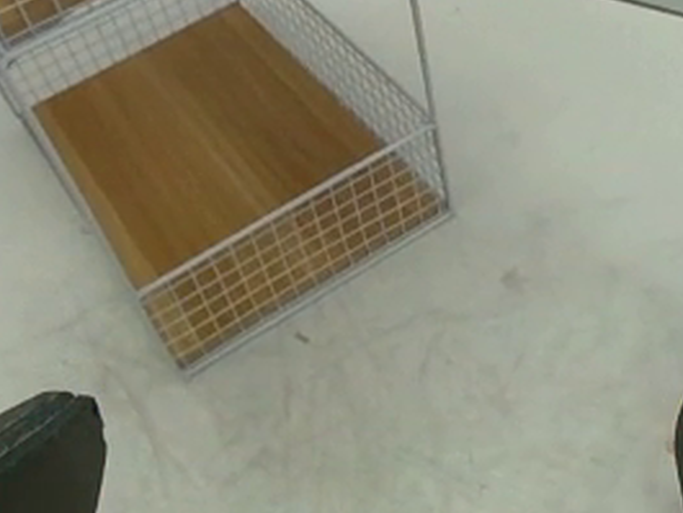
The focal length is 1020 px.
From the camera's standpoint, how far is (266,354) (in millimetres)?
604

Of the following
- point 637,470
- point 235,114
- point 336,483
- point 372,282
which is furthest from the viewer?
point 235,114

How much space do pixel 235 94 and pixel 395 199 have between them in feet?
0.581

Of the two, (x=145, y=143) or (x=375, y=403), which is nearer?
(x=375, y=403)

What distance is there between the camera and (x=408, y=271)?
24.43 inches

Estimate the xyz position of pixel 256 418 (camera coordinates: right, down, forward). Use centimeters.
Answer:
(-4.7, 9.2, 57.7)

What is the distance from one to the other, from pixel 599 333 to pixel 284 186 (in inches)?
9.01

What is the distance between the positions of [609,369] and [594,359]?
0.010 meters

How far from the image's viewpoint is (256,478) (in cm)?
55.3

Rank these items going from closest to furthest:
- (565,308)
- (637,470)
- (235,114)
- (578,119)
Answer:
(637,470) → (565,308) → (578,119) → (235,114)

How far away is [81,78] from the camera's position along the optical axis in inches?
31.28

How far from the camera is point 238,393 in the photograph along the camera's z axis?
0.590 meters

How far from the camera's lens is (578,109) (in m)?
0.677

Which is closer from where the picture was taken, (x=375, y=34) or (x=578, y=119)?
(x=578, y=119)

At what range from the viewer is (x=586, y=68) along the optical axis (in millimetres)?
702

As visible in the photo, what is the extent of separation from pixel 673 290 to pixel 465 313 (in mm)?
120

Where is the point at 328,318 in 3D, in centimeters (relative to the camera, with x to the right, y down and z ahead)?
(-0.7, 3.7, 61.0)

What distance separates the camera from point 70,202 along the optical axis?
726mm

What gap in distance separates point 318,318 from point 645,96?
0.267 metres

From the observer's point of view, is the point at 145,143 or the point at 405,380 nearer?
the point at 405,380

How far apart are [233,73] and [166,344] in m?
0.244

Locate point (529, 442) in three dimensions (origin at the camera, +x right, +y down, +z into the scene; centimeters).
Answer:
(10.0, 9.8, 53.0)

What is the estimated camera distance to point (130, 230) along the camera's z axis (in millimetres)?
675
